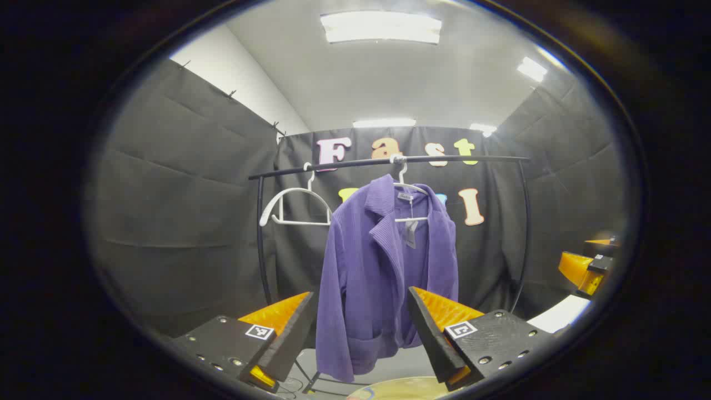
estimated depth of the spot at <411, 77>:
181 centimetres.
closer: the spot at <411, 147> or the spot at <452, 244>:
The spot at <452, 244>.
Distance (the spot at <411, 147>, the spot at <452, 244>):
103 centimetres.
